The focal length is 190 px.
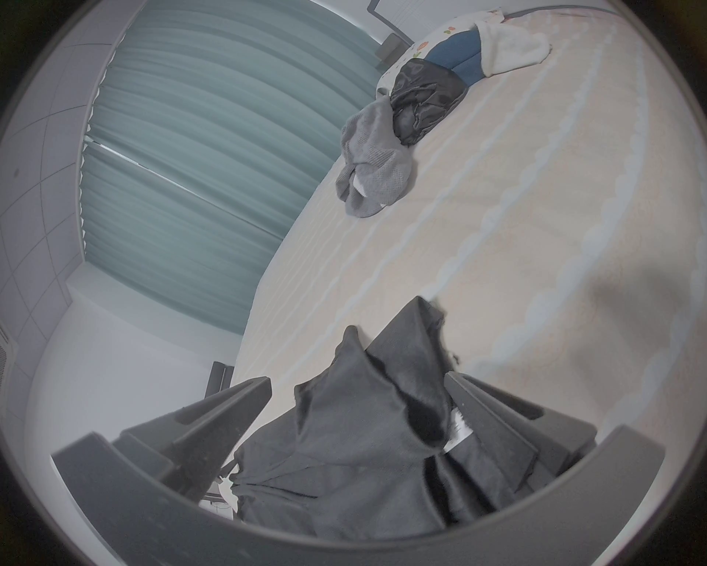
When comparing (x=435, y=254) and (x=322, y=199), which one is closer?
(x=435, y=254)

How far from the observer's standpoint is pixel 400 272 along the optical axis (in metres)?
0.20

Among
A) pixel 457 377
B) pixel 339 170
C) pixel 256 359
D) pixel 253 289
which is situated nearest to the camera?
pixel 457 377

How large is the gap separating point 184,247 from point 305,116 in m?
1.54

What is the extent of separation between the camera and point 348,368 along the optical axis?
0.19 metres

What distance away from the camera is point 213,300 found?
1897mm

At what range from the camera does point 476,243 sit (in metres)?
0.14

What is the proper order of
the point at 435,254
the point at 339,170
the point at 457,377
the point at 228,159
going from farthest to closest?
the point at 228,159 > the point at 339,170 > the point at 435,254 > the point at 457,377

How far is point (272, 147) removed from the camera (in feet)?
3.61

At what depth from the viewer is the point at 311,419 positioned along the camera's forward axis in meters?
0.20

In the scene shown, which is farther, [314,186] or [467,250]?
[314,186]

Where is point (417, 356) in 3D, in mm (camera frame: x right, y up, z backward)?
(49, -56, -136)

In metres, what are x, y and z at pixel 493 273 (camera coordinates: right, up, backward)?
(0.102, 0.007, -0.120)

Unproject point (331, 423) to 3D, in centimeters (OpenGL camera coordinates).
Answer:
(-2.2, -15.0, -17.6)

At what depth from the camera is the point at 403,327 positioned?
0.15 meters

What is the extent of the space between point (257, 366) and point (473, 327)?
589 millimetres

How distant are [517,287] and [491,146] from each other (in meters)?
0.17

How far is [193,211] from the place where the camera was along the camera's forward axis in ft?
4.08

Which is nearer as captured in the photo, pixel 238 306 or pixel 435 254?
pixel 435 254

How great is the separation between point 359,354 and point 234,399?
136mm

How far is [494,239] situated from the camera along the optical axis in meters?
0.13

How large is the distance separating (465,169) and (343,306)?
0.23m

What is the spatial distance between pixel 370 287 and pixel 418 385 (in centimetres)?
13.2
